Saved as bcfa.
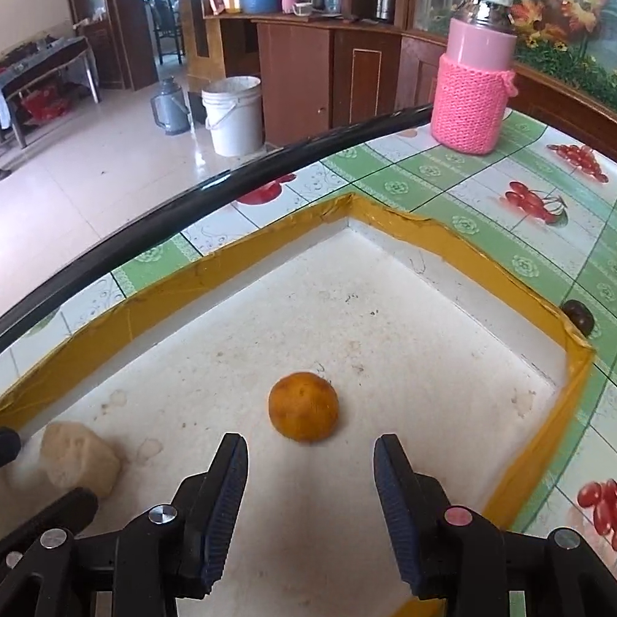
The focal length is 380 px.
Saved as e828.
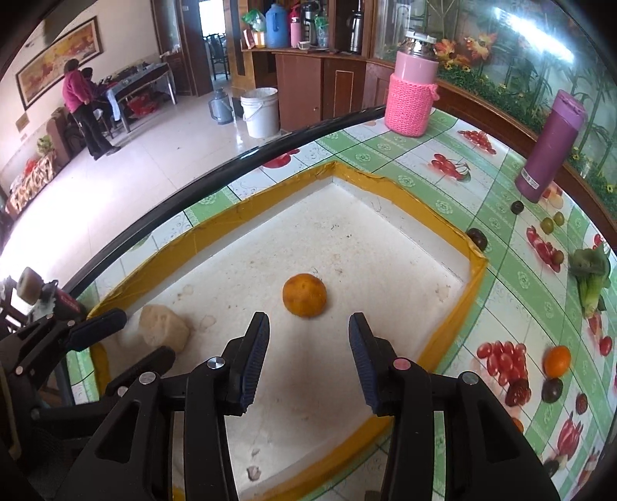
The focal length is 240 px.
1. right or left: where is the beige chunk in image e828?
left
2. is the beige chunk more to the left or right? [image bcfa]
left
